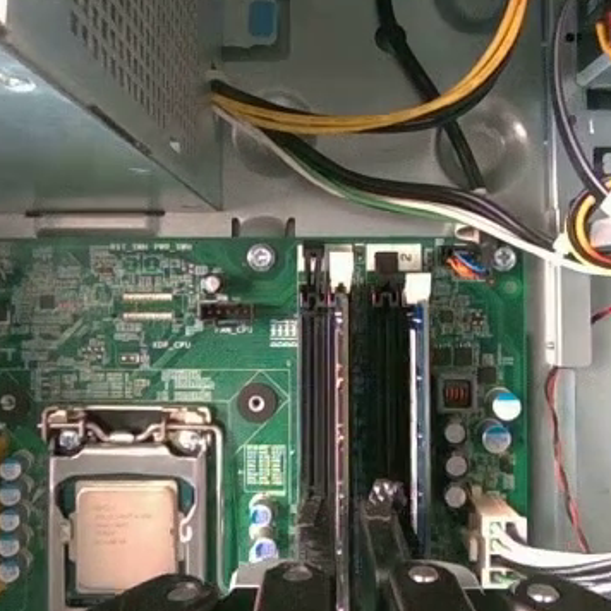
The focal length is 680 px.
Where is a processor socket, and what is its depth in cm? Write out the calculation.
Position in the image: (122, 529)
Edge pixels: (73, 538), (177, 536)
Size in pixels = √((177 - 73)² + (538 - 536)²) = 104 px
Actual size ≈ 3.0 cm
Distance from the camera = focal length · actual size / size in pixels = 680 · 3.0 / 104 = 19.6 cm
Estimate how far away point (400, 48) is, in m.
0.214
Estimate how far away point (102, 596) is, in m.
0.196
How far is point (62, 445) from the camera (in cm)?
19.9
